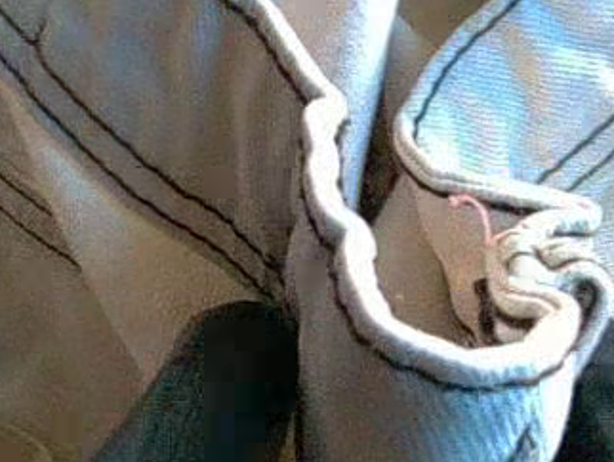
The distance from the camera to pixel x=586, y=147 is 10.1 centimeters.
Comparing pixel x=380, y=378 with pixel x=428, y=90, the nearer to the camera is pixel x=380, y=378.
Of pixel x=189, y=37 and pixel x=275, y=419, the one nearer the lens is pixel x=275, y=419.
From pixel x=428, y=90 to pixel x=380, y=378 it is 4.1 centimeters.
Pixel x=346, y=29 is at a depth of 9.8 centimeters.
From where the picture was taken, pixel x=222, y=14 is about 9.4 centimeters away.
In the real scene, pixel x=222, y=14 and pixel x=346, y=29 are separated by 1.6 centimeters, point to point.
